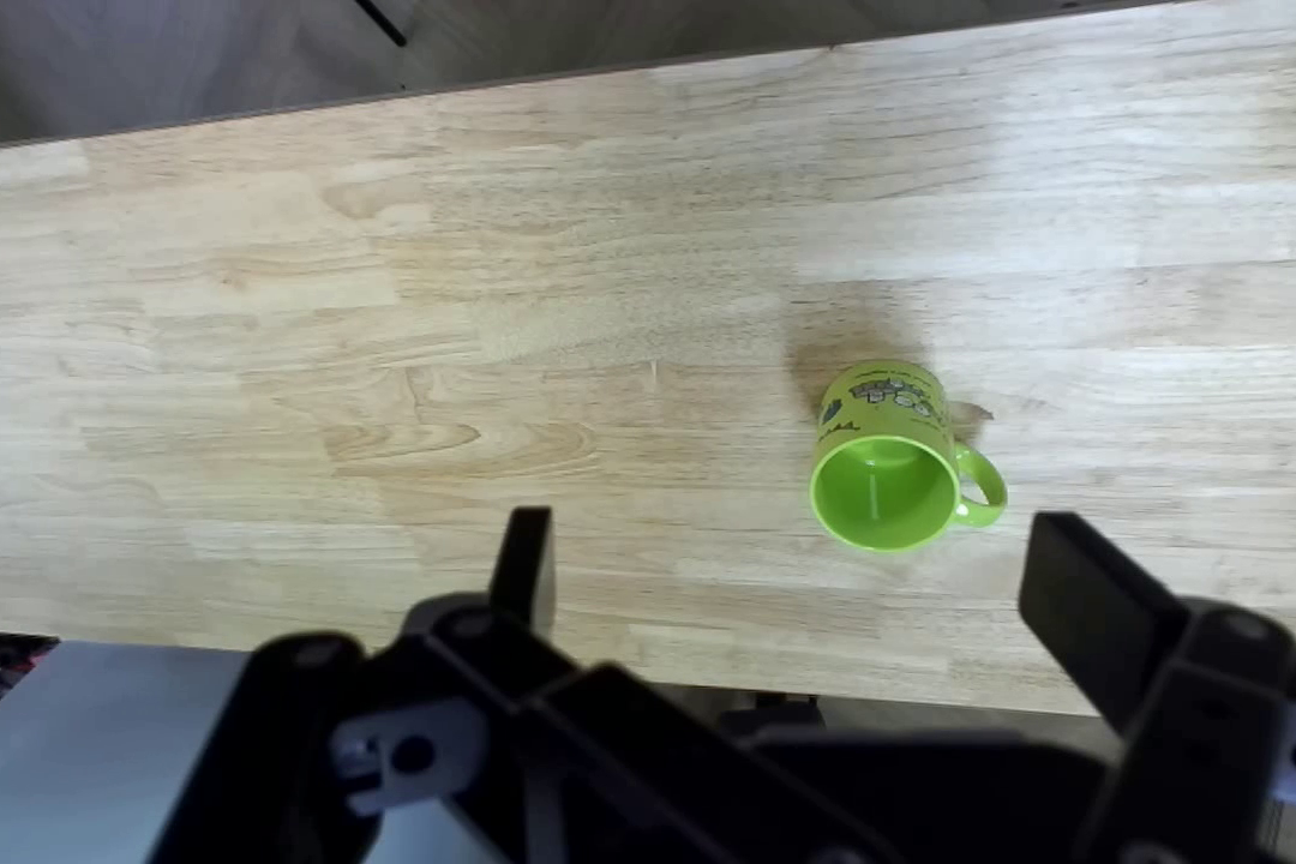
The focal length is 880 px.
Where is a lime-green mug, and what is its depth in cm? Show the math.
Location: (889, 460)
Opposite edges: (833, 382), (936, 537)
Span in pixels = √((936 - 833)² + (537 - 382)²) = 186 px
Actual span ≈ 11.7 cm
Distance from the camera = focal length × actual span / span in pixels = 880 × 11.7 / 186 = 55.4 cm
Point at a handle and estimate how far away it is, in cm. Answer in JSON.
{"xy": [979, 514], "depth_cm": 53.1}
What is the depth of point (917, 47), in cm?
47.4
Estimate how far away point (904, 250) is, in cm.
53.4
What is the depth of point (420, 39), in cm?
143.5
